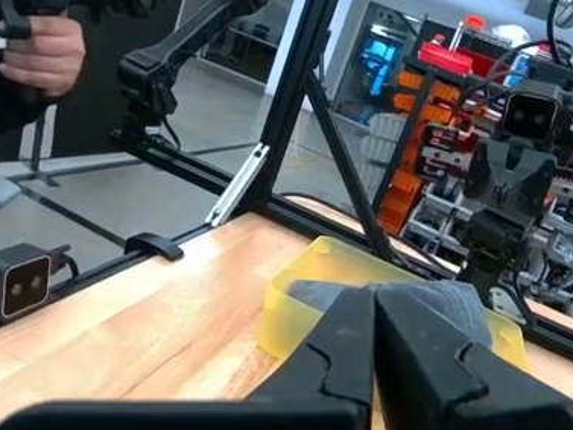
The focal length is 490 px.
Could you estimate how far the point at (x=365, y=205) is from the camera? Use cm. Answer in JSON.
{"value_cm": 69}

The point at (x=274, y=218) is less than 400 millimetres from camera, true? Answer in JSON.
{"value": false}

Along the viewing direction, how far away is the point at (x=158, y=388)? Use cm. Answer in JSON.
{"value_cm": 37}

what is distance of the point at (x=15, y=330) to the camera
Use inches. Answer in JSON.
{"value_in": 15}

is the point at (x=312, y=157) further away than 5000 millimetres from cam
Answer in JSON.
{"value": false}

